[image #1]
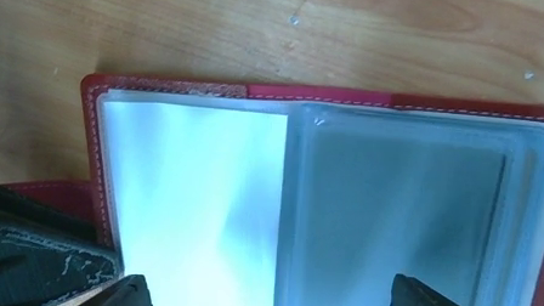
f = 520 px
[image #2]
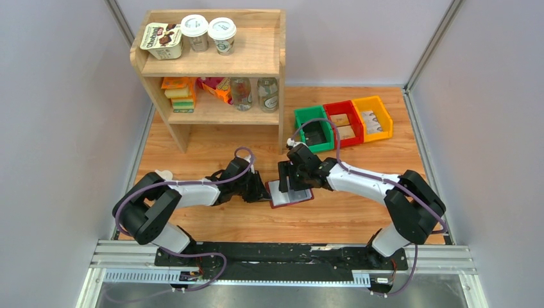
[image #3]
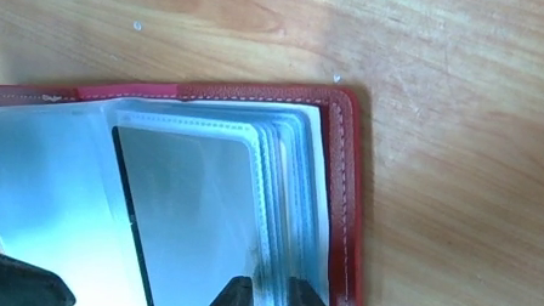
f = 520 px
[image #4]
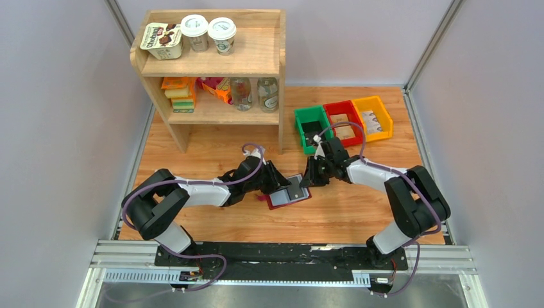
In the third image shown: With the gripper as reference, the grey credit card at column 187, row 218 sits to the left.
